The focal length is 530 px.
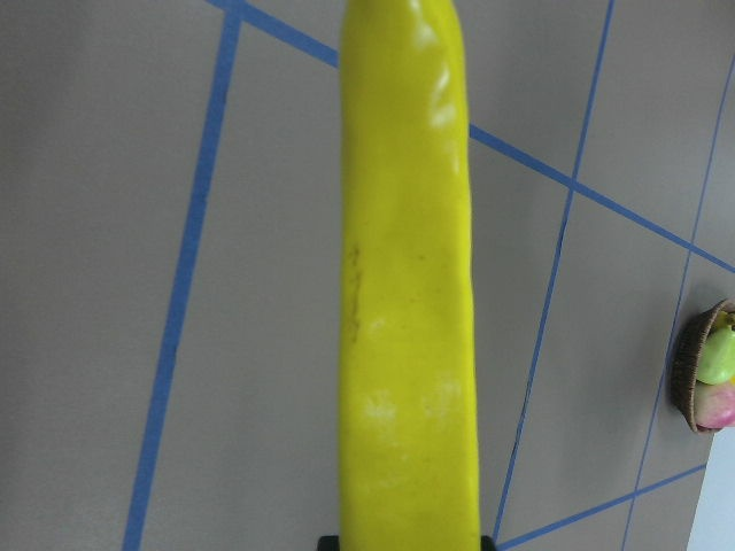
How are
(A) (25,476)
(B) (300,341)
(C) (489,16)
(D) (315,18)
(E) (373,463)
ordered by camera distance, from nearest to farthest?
(E) (373,463)
(A) (25,476)
(D) (315,18)
(B) (300,341)
(C) (489,16)

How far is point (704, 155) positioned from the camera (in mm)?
804

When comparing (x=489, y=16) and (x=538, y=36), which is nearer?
(x=489, y=16)

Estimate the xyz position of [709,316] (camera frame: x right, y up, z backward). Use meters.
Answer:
(0.539, -0.061, -0.839)

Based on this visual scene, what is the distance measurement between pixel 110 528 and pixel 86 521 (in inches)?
0.59

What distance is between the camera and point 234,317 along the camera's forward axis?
0.319 metres

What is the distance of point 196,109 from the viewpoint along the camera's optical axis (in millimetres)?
283

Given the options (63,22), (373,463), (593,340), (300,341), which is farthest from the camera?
(593,340)

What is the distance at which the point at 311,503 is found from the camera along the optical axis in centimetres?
38.6

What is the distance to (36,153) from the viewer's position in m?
0.238

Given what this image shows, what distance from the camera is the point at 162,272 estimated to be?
286 millimetres

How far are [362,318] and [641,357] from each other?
0.757 m

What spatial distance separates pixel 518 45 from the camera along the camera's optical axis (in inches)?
17.99

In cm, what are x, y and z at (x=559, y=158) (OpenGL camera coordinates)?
(19.2, 11.9, -53.2)

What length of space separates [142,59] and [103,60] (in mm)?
18

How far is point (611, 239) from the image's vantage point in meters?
0.639

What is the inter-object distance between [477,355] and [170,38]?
35.7 cm

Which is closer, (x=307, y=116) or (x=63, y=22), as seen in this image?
(x=63, y=22)

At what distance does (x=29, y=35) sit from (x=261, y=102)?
11.5 cm

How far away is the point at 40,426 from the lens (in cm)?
25.8

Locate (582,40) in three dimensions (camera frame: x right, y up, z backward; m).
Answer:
(0.212, 0.233, -0.523)

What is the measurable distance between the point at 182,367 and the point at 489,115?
0.315m

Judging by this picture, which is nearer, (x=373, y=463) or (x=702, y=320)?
(x=373, y=463)
